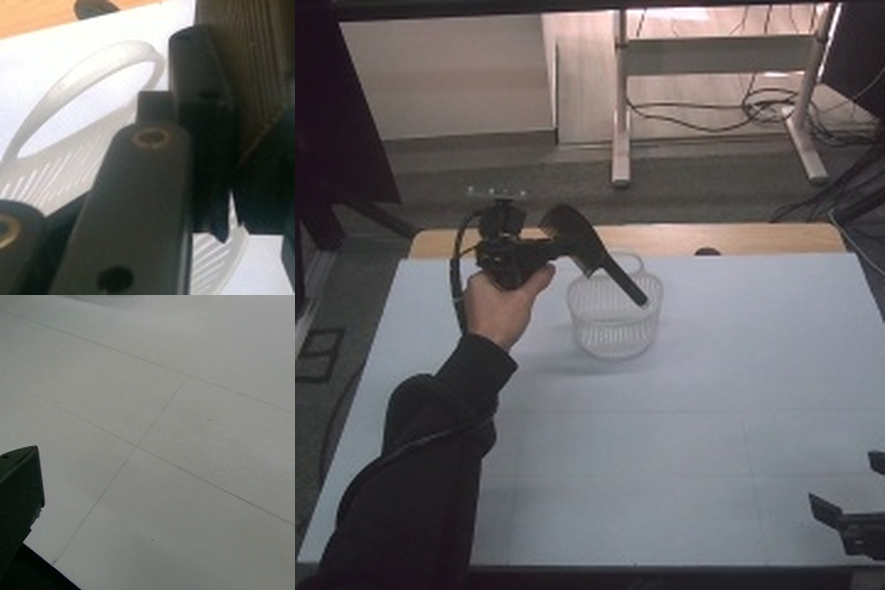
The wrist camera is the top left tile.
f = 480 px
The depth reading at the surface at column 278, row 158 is 82 mm.
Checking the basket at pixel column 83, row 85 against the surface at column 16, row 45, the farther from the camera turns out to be the surface at column 16, row 45.
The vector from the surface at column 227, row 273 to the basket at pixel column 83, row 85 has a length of 188 mm.
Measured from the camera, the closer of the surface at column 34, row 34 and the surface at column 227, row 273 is the surface at column 227, row 273.
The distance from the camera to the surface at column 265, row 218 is 90 mm.
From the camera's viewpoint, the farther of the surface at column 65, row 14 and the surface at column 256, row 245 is the surface at column 65, row 14.
